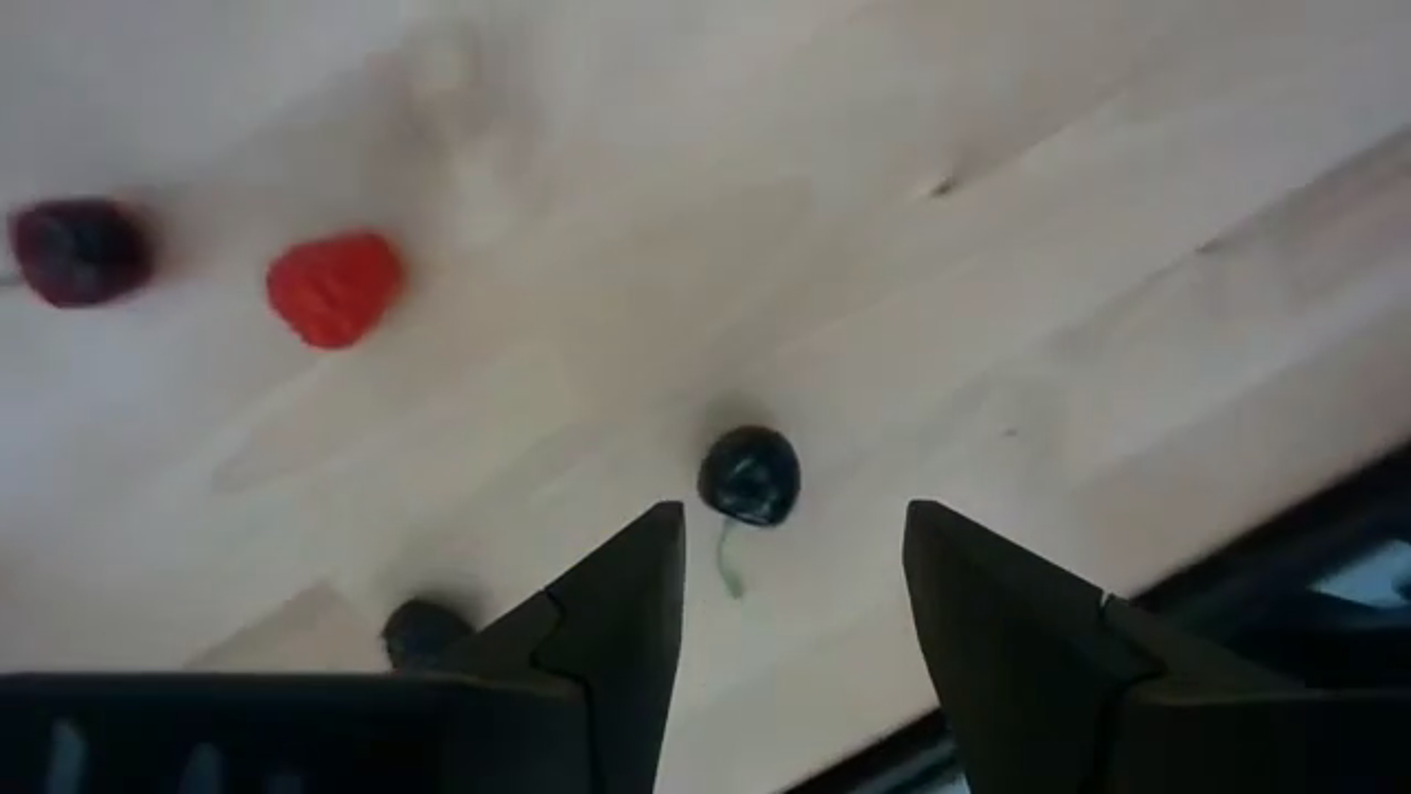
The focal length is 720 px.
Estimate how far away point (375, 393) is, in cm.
18.4
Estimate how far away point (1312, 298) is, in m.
0.19
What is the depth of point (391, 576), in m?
0.20
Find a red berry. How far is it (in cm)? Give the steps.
Pixel: (334, 287)
Endpoints: (290, 328), (382, 236)
Size in the image = sqrt((382 - 290)^2 + (328 - 236)^2) = 130 px
Physical size ≈ 3.0 cm
Distance from the camera = focal length * physical size / size in the image = 720 * 3.0 / 130 = 16.6 cm
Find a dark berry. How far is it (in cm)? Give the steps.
Pixel: (750, 477)
Endpoints: (704, 458), (799, 489)
Size in the image = sqrt((799 - 704)^2 + (489 - 458)^2) = 100 px
Physical size ≈ 2.6 cm
Distance from the camera = focal length * physical size / size in the image = 720 * 2.6 / 100 = 18.7 cm
